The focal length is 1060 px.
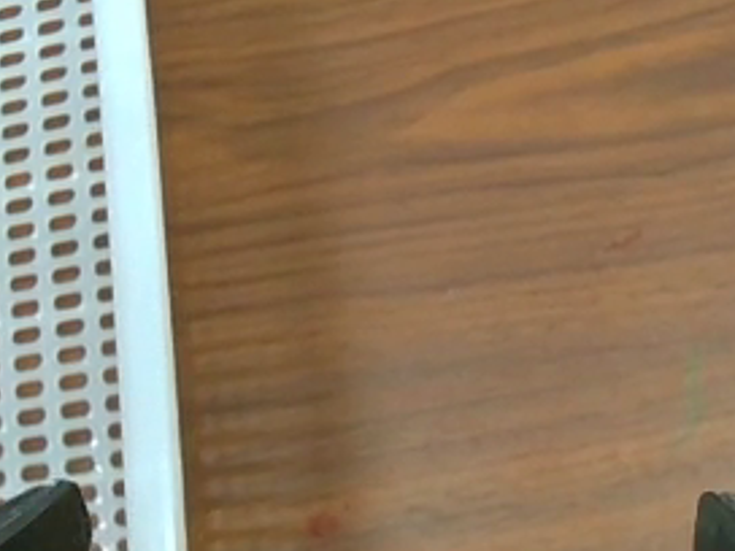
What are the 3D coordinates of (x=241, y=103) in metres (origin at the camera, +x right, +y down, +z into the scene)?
(-0.044, -0.060, 0.379)

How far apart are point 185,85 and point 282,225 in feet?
0.216

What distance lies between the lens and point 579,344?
332mm

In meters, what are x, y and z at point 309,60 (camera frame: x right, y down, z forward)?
(-0.020, -0.075, 0.378)

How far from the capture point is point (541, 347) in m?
0.335

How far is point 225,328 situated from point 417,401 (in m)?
0.070

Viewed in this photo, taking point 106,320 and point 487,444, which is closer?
point 487,444

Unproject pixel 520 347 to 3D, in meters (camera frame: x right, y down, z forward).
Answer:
(0.049, 0.023, 0.336)

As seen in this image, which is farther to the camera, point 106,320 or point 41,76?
point 41,76

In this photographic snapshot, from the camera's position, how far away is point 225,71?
38.4 centimetres

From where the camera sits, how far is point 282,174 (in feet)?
1.211

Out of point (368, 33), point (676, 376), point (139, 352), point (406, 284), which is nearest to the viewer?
point (139, 352)

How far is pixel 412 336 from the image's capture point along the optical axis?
0.345 metres

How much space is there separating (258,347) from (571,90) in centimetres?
13.6

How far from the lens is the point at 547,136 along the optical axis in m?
0.353

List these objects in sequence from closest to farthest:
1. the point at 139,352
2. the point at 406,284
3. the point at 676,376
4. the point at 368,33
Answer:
the point at 139,352, the point at 676,376, the point at 406,284, the point at 368,33

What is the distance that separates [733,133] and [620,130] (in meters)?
0.037

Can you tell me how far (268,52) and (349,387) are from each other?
4.92 inches

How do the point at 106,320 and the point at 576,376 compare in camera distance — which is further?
the point at 106,320

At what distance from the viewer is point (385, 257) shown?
0.353 m

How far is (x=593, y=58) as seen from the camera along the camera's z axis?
1.171ft

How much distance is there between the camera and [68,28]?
396 mm

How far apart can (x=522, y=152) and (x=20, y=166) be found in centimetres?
17.8
